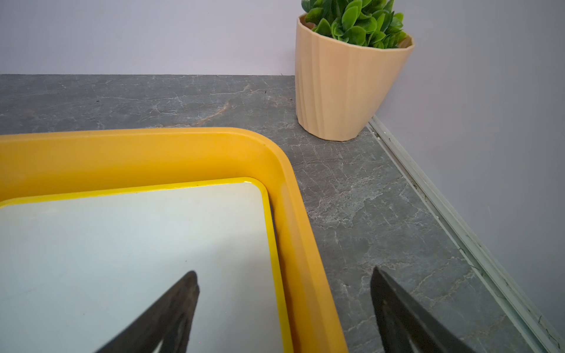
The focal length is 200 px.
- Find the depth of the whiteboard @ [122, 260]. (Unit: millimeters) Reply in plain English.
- Estimated at 132 millimeters.
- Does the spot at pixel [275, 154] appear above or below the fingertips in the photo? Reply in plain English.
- The spot at pixel [275, 154] appears above the fingertips in the photo.
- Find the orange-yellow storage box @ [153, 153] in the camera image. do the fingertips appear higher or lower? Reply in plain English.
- The fingertips are lower in the camera image.
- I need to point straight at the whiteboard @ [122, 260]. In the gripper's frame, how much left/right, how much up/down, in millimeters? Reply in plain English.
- To center the whiteboard @ [122, 260] on the tool axis, the gripper moves 108 millimeters left and 20 millimeters down.
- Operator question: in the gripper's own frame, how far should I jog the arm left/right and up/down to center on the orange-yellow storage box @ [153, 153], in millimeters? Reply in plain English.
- It's 110 millimeters left and 27 millimeters up in the gripper's frame.
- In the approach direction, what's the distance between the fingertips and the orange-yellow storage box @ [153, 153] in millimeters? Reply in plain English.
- Around 92 millimeters forward.
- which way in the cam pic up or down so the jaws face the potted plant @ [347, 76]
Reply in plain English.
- Should be up.
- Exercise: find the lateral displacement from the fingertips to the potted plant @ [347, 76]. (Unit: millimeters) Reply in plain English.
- For the potted plant @ [347, 76]: 67 millimeters right.
